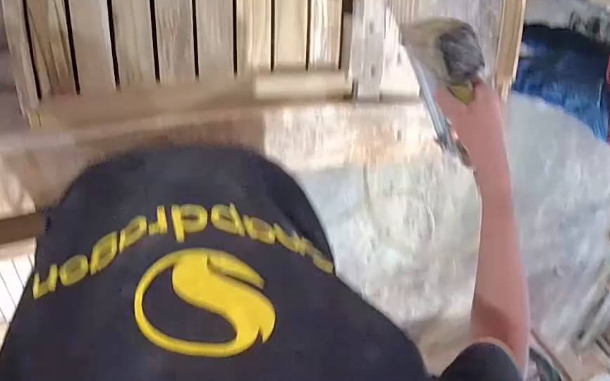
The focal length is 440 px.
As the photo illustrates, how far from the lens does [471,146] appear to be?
0.49 meters

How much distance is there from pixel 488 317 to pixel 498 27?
0.53 metres

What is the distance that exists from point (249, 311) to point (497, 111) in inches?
16.07

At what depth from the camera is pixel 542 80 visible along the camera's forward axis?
116.4 cm

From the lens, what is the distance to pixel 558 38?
3.918 ft

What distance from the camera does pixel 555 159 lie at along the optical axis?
217.5 centimetres

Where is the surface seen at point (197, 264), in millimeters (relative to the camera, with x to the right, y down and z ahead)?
(-61, 42, 237)

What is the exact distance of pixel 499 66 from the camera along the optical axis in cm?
74.2

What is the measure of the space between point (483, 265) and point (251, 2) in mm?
422

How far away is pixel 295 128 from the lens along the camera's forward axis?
1.989ft

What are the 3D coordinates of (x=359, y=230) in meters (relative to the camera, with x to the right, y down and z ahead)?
(0.234, 0.166, 1.862)

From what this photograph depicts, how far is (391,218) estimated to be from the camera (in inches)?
74.66

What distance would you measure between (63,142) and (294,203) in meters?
0.30

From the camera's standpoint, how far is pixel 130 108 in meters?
0.52

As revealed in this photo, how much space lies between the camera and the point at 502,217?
0.47 meters

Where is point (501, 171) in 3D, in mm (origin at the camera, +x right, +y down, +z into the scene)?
(235, -30, 478)
